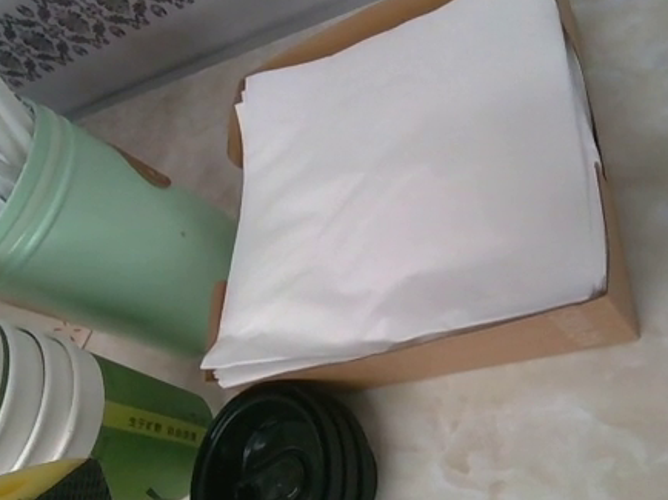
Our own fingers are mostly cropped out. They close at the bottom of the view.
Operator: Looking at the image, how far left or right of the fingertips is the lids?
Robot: 0.056 m to the left.
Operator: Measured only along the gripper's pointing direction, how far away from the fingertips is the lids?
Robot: 0.151 m.
